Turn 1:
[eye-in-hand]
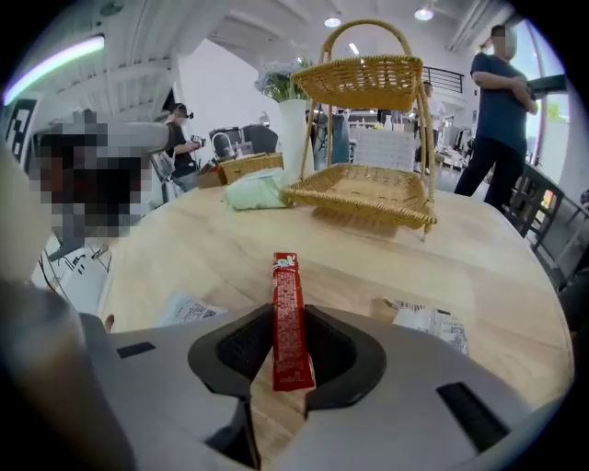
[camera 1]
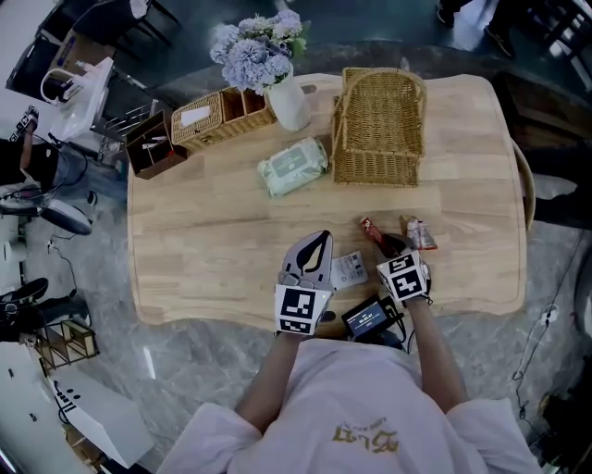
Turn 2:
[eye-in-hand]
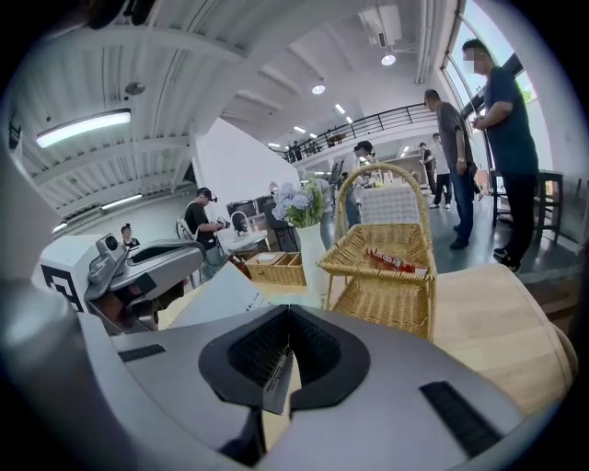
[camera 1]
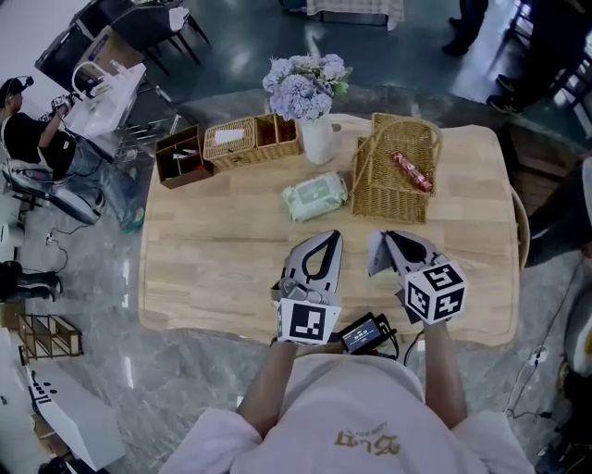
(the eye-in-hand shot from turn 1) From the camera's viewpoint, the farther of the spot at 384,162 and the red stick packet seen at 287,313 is the spot at 384,162.
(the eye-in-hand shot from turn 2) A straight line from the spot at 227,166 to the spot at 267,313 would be 311 cm long.
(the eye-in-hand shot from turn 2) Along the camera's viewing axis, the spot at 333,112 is 402 cm out.
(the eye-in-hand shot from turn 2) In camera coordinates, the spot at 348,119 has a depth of 400 cm.
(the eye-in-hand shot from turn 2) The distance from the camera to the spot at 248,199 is 293 cm.
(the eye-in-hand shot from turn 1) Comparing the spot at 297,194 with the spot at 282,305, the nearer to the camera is the spot at 282,305.
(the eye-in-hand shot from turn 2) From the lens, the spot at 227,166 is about 250 cm away.
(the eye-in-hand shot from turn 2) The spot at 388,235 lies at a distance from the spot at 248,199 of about 304 cm.
